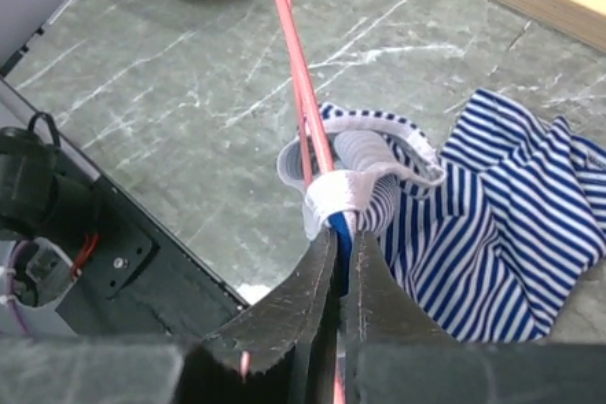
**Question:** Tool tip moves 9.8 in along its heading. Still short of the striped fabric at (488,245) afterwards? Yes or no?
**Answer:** No

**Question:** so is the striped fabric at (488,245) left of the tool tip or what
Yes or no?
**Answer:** No

